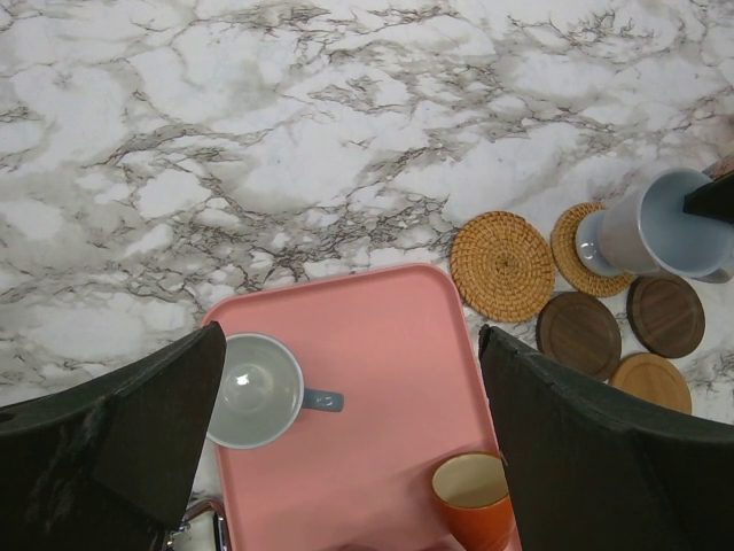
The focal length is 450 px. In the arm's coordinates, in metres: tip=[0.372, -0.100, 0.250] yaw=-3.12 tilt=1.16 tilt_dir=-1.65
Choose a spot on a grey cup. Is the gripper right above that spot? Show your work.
Grey cup: at (255, 392)
Going straight down, the gripper lands at: (308, 371)
Error right in the image ≈ -0.033 m
Error up in the image ≈ -0.011 m
Image right, in the arm's axes = (cos(yaw), sin(yaw)) = (cos(-3.12), sin(-3.12)) = (-1.000, -0.022)
Image up, in the arm's axes = (-sin(yaw), cos(yaw)) = (0.022, -1.000)
Move = error right * image right + error up * image up = -0.033 * (-1.000, -0.022) + (-0.011) * (0.022, -1.000) = (0.033, 0.012) m
Target = tip + move = (0.372, -0.100) + (0.033, 0.012) = (0.405, -0.088) m
Length of the move = sqrt(0.033^2 + 0.012^2) = 0.035 m
Lined up (within 0.02 m)? 0.035 >= 0.02, so no
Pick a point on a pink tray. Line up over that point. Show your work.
Pink tray: at (367, 380)
Going straight down, the gripper lands at: (308, 371)
Error right in the image ≈ 0.057 m
Error up in the image ≈ 0.000 m
Image right, in the arm's axes = (cos(yaw), sin(yaw)) = (cos(-3.12), sin(-3.12)) = (-1.000, -0.022)
Image up, in the arm's axes = (-sin(yaw), cos(yaw)) = (0.022, -1.000)
Move = error right * image right + error up * image up = 0.057 * (-1.000, -0.022) + 0.000 * (0.022, -1.000) = (-0.057, -0.001) m
Target = tip + move = (0.372, -0.100) + (-0.057, -0.001) = (0.315, -0.101) m
Length of the move = sqrt((-0.057)^2 + (-0.001)^2) = 0.057 m
Lined up before moving (within 0.02 m)? 0.057 >= 0.02, so no
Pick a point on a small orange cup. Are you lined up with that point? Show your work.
Small orange cup: at (476, 499)
Going straight down, the gripper lands at: (308, 371)
Error right in the image ≈ 0.127 m
Error up in the image ≈ -0.088 m
Image right, in the arm's axes = (cos(yaw), sin(yaw)) = (cos(-3.12), sin(-3.12)) = (-1.000, -0.022)
Image up, in the arm's axes = (-sin(yaw), cos(yaw)) = (0.022, -1.000)
Move = error right * image right + error up * image up = 0.127 * (-1.000, -0.022) + (-0.088) * (0.022, -1.000) = (-0.129, 0.085) m
Target = tip + move = (0.372, -0.100) + (-0.129, 0.085) = (0.243, -0.015) m
Length of the move = sqrt((-0.129)^2 + 0.085^2) = 0.154 m
Lined up (within 0.02 m)? 0.154 >= 0.02, so no
